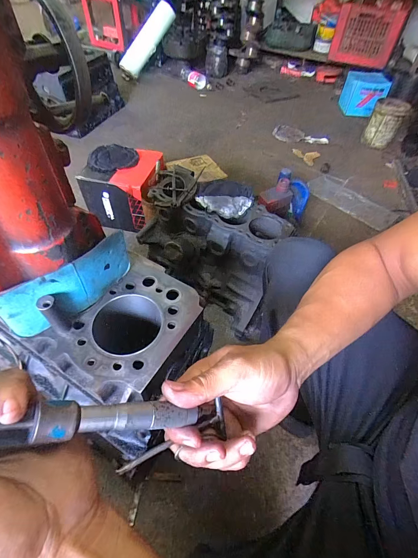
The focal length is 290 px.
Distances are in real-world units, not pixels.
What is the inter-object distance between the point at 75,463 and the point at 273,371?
149 millimetres

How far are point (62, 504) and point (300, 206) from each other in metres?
1.112

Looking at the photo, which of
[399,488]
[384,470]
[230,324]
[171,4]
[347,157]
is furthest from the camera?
[171,4]

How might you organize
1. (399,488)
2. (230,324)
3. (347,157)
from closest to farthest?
(399,488) < (230,324) < (347,157)

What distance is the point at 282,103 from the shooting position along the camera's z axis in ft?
6.167

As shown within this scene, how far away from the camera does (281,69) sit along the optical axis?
2124 mm

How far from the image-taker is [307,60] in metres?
2.094

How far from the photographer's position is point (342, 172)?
1.392 m

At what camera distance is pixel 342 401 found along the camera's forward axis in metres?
0.408

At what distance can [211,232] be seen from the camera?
2.477 feet

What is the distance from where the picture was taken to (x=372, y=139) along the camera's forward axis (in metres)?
1.532

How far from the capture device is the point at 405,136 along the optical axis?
1552 mm

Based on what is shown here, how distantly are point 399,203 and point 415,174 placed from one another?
0.247 m

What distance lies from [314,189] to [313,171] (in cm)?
14.3

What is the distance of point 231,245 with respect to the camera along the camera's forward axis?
75.1 cm

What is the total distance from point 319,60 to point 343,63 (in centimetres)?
18.1

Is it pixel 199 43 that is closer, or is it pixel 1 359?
pixel 1 359

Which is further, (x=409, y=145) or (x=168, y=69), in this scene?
(x=168, y=69)

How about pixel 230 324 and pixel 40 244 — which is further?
pixel 230 324

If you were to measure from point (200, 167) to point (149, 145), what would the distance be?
0.636m

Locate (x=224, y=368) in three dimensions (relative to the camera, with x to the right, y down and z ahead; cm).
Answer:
(1.2, 6.9, 22.0)

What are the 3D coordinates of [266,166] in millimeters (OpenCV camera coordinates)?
(291, -572, 1455)

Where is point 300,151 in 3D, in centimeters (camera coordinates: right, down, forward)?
(47.3, -66.2, 148.9)
